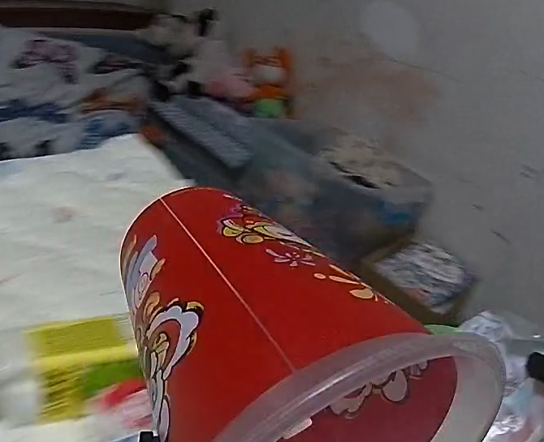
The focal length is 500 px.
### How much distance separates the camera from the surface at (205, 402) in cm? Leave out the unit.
9.3

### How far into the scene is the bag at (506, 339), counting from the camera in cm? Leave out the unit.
33.8

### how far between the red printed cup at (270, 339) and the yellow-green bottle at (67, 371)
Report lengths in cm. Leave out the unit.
21.1

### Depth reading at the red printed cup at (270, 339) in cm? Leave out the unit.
9.7

